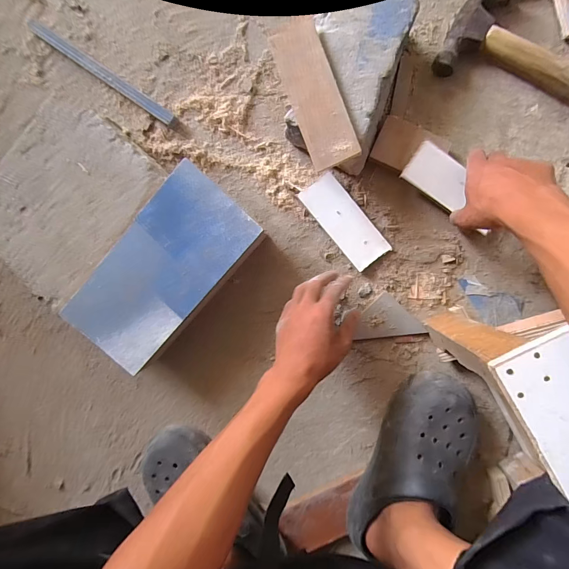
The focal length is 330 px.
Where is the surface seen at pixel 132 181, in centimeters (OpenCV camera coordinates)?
(-20.2, -13.7, 43.2)

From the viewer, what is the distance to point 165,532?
0.240 meters

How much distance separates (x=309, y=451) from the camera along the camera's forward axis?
0.510 meters

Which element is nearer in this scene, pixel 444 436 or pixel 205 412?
pixel 444 436

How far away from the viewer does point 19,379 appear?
1.774 feet

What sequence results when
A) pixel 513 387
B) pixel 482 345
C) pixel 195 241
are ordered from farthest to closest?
pixel 195 241, pixel 482 345, pixel 513 387

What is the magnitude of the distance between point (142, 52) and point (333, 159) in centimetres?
35.0

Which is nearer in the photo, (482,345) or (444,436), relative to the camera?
(482,345)

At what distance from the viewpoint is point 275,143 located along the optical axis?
0.482 metres

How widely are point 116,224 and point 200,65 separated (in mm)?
270

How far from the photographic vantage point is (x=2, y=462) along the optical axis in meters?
0.552

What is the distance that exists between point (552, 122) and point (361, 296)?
35.3cm

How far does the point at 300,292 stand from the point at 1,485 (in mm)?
616

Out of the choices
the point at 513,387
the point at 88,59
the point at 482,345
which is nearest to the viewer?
the point at 513,387

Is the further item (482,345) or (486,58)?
(486,58)

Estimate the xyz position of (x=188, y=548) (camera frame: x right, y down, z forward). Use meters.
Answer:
(-0.071, 0.195, 0.241)

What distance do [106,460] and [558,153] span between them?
2.710 feet

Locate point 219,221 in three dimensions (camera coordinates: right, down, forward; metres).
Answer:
(-0.083, -0.082, 0.420)

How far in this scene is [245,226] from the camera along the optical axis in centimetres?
41.8

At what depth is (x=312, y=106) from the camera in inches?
15.55

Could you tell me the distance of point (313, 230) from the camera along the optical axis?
486mm

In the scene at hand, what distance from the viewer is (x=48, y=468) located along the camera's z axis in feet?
1.790

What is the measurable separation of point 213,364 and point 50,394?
0.281 m
